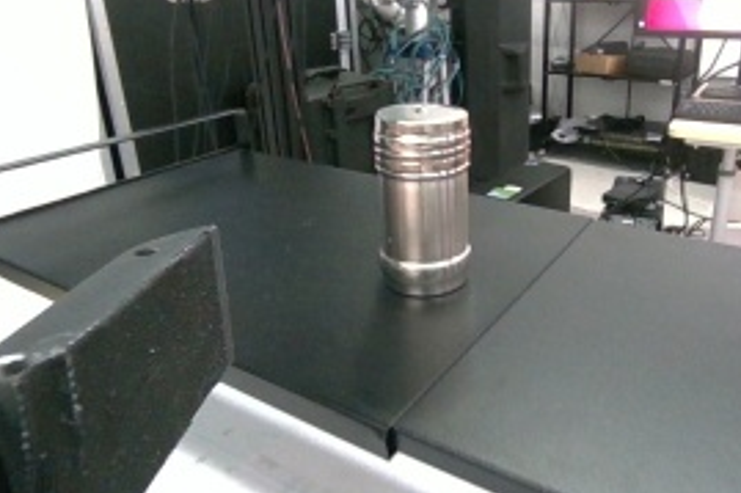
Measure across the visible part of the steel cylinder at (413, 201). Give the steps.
Actual size ≈ 3.5 cm
Opposite edges: (384, 201), (466, 201)
Size in the image = 466 - 384 = 82 px
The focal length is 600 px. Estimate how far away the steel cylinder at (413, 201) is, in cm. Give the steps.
Depth = focal length · actual size / size in the image = 600 · 3.5 / 82 = 25.6 cm
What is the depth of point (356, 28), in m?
2.558
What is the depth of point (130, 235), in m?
0.331
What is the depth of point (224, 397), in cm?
42.6
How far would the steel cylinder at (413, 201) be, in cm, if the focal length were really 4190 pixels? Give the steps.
Depth = focal length · actual size / size in the image = 4190 · 3.5 / 82 = 178.8 cm
